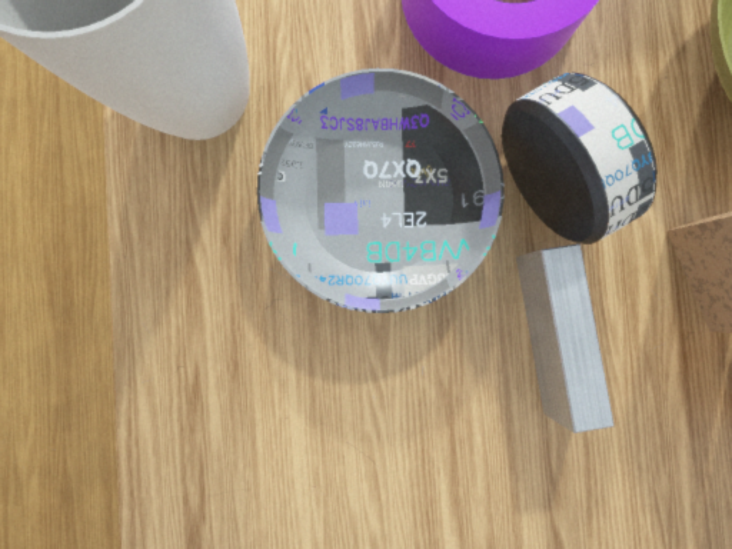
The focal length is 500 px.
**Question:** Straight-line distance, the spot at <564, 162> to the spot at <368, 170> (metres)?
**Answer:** 0.11 m

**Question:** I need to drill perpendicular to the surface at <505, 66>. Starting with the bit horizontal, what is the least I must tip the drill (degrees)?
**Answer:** 0°

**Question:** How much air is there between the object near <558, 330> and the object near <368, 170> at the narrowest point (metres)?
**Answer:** 0.02 m

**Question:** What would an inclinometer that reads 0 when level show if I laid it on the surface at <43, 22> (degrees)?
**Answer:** 87°

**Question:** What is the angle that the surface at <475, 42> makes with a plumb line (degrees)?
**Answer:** 0°

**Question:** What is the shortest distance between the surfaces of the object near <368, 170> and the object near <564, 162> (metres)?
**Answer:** 0.01 m

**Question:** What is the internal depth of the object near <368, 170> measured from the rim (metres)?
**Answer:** 0.03 m

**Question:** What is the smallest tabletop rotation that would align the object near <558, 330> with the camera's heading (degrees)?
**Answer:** 9°

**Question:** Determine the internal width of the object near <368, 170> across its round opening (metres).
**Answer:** 0.13 m

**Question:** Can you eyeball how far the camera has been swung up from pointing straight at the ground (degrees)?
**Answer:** 3°

